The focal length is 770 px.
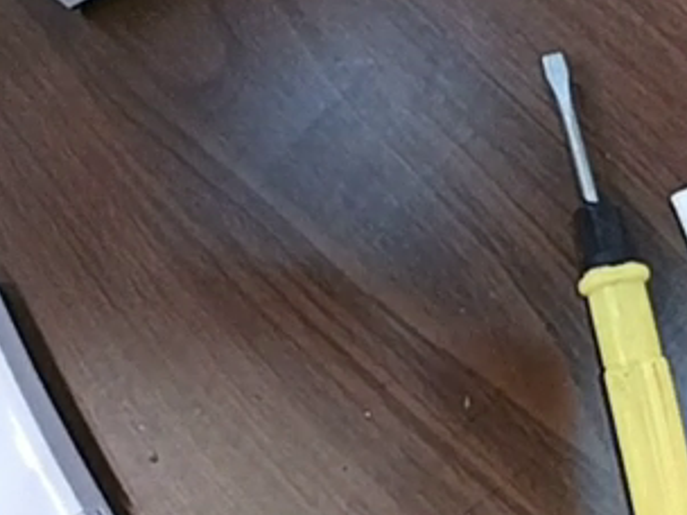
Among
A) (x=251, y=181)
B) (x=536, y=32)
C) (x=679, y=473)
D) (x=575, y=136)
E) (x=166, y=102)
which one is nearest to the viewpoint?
(x=679, y=473)

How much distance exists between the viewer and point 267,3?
26.4 cm

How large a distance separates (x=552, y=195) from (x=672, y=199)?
0.03m

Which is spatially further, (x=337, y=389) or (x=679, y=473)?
(x=337, y=389)

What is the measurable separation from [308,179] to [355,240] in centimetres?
2.6

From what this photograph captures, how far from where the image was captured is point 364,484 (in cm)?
21.2

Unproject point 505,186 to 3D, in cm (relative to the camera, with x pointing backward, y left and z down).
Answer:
(-21.9, -4.7, -2.1)

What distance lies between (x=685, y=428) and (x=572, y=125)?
0.09m

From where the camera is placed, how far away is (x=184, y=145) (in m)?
0.26

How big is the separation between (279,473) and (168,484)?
40 millimetres

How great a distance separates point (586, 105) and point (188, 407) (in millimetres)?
153

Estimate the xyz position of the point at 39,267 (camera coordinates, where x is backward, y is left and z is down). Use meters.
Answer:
(-0.272, 0.113, 0.002)

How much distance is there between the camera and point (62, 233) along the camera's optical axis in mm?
271

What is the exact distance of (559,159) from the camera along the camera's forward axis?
215mm

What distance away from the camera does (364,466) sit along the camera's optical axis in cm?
21.3

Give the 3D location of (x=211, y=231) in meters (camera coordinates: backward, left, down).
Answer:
(-0.249, 0.043, -0.009)

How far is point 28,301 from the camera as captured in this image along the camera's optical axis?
270 millimetres

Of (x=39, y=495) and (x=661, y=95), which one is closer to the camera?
(x=661, y=95)

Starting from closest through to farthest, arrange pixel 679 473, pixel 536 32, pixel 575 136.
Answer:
1. pixel 679 473
2. pixel 575 136
3. pixel 536 32

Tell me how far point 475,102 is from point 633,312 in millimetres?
83

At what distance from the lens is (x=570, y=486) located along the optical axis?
193 millimetres

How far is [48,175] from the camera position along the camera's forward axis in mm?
280
